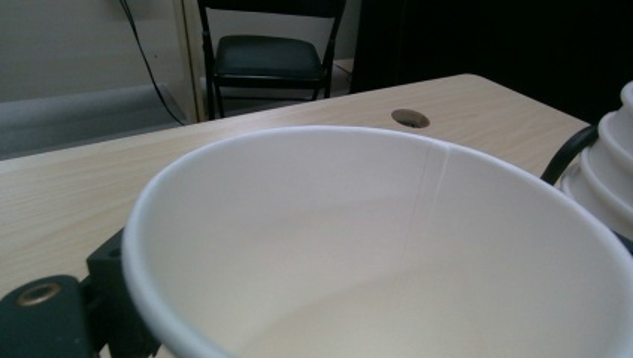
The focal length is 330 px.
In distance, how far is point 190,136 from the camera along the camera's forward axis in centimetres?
33.2

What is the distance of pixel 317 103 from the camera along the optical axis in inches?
16.57

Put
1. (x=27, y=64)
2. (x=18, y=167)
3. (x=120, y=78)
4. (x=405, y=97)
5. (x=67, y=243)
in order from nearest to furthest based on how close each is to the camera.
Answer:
(x=67, y=243), (x=18, y=167), (x=405, y=97), (x=27, y=64), (x=120, y=78)

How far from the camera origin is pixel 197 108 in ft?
4.828

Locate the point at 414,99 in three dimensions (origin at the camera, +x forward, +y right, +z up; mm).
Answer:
(464, 140, 115)

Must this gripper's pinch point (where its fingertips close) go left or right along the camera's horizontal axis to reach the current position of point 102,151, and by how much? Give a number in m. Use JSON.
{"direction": "left", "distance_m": 0.208}

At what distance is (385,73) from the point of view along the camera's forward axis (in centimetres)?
141.6

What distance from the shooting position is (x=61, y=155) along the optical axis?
0.287 metres

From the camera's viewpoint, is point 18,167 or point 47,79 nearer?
point 18,167

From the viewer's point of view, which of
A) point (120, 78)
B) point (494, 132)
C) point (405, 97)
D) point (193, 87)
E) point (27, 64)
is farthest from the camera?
point (193, 87)

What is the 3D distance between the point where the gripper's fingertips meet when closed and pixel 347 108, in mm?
323

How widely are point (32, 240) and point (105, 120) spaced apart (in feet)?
4.662

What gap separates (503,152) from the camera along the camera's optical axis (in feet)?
1.222

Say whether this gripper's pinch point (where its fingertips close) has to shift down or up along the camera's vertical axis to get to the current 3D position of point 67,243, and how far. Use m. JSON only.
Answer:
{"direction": "down", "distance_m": 0.036}

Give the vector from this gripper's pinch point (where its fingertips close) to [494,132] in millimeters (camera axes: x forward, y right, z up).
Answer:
(297, 217, 68)

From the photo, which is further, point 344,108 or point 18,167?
point 344,108

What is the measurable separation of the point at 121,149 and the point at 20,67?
1.162 metres

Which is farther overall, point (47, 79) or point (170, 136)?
point (47, 79)

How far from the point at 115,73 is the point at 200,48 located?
0.334 m

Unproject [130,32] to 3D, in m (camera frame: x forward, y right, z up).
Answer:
(1.154, -0.668, 0.529)

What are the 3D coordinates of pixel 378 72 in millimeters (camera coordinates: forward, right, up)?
(1405, 267, 465)

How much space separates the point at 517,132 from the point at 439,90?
0.439ft

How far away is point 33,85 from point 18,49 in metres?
0.120

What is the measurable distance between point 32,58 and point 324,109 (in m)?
1.207

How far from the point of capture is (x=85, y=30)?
1.090 metres

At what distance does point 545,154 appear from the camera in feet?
1.247

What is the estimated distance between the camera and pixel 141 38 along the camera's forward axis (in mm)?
1186
